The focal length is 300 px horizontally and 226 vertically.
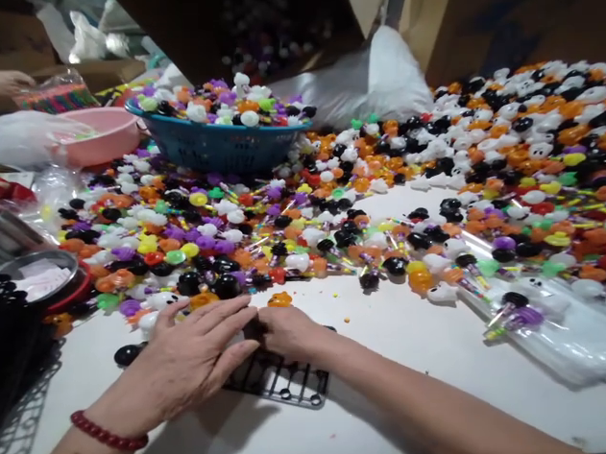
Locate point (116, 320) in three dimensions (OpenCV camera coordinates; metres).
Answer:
(-0.297, 0.198, 0.468)

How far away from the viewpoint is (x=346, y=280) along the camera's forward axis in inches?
19.99

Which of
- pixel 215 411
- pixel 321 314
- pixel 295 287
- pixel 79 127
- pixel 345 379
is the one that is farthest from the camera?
pixel 79 127

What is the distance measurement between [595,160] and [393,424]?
679 mm

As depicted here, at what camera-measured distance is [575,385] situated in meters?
0.361

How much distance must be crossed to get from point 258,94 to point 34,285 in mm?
613

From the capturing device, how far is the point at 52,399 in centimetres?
36.3

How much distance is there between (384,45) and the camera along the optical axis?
2.769 ft

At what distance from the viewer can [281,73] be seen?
0.987 meters

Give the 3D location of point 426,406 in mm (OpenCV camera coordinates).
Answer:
(112, 217, 266)

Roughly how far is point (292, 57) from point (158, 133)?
24.62 inches

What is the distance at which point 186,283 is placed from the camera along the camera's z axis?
38.3 centimetres

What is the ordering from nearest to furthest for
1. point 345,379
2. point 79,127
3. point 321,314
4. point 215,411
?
point 345,379
point 215,411
point 321,314
point 79,127

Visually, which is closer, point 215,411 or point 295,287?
point 215,411

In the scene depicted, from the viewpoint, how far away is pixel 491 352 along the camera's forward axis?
0.400 meters

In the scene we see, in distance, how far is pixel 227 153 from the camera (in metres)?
0.610

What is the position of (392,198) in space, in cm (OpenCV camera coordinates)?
(20.1, -8.3, 69.6)

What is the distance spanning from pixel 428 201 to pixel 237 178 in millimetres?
414

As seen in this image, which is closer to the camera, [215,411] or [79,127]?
[215,411]

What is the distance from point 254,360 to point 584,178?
720 mm

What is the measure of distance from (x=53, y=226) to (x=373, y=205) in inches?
26.50

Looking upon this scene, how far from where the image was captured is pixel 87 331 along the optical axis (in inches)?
17.77

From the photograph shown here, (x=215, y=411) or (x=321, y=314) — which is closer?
(x=215, y=411)
